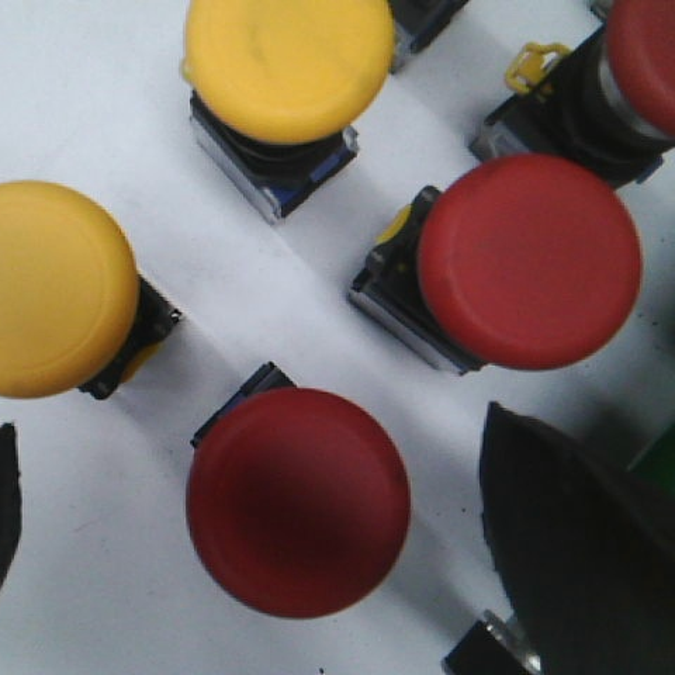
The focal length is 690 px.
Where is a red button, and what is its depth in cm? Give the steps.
Pixel: (298, 491)
Edges: (298, 388), (298, 616)
Size in the image = 616 - 388 = 228 px
Actual size ≈ 3.7 cm
Distance from the camera = focal length · actual size / size in the image = 690 · 3.7 / 228 = 11.2 cm
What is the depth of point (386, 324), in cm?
18.5
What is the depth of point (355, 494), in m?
0.116
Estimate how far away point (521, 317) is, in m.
0.119
